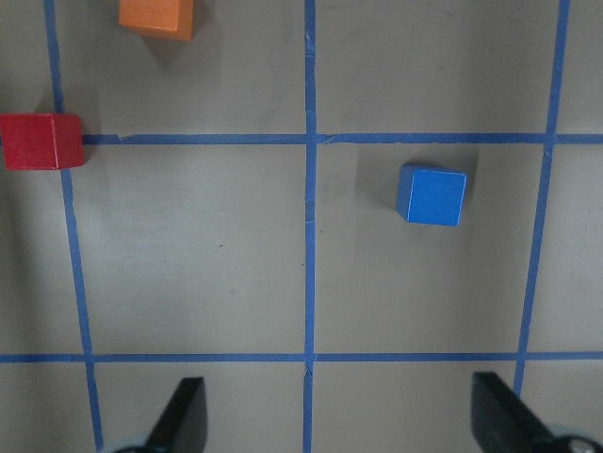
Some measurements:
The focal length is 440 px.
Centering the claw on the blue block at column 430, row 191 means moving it 10.2 cm right and 6.3 cm up.
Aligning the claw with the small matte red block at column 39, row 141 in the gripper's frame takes 24.6 cm left and 10.7 cm up.
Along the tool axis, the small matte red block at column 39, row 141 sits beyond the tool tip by 23.8 cm.
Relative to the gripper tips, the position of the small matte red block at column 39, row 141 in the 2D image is higher.
